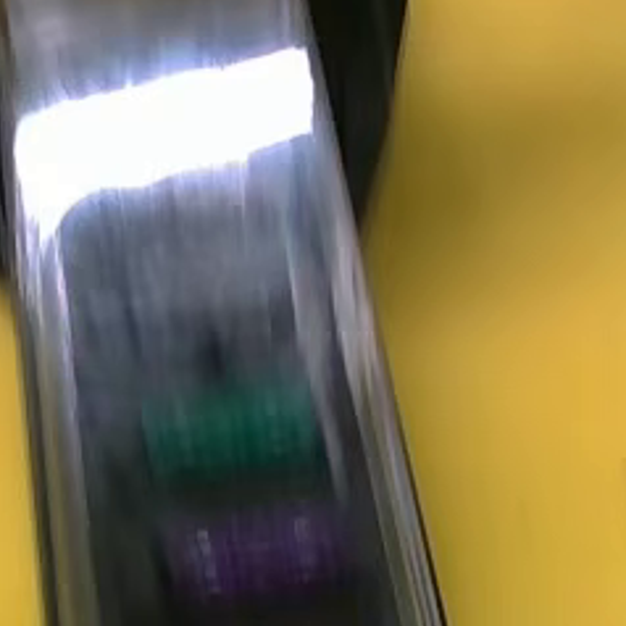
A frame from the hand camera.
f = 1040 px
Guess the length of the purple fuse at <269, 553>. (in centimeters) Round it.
Estimated 2cm.

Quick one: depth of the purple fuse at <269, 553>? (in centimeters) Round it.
Approximately 11cm.

